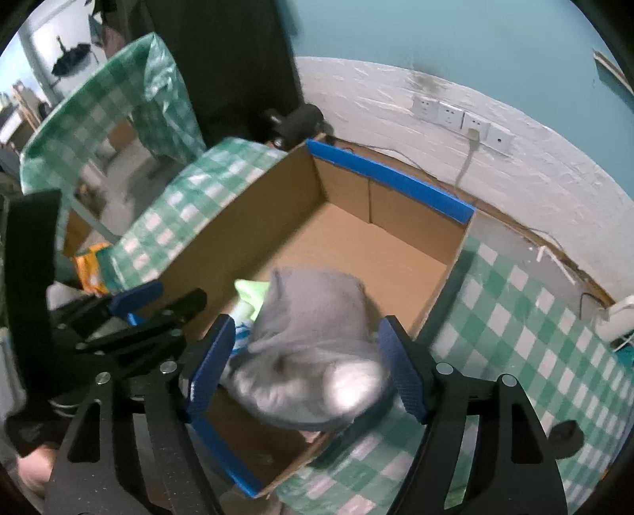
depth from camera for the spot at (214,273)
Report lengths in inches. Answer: about 11.4 inches
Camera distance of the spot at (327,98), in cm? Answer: about 82.8 centimetres
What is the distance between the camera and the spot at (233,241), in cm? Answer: about 29.1 centimetres
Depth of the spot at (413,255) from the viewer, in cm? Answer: about 29.6 centimetres
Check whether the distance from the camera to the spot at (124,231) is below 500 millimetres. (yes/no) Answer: no
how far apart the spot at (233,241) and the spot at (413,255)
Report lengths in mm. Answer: about 228 millimetres
